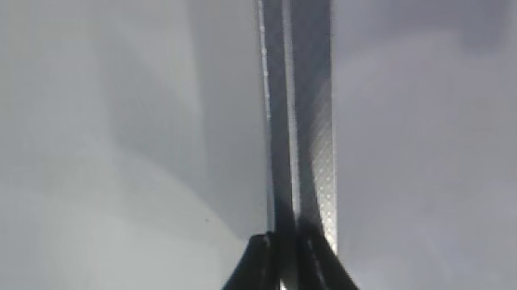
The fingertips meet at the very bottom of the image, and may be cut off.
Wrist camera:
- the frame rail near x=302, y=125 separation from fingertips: 4.4 centimeters
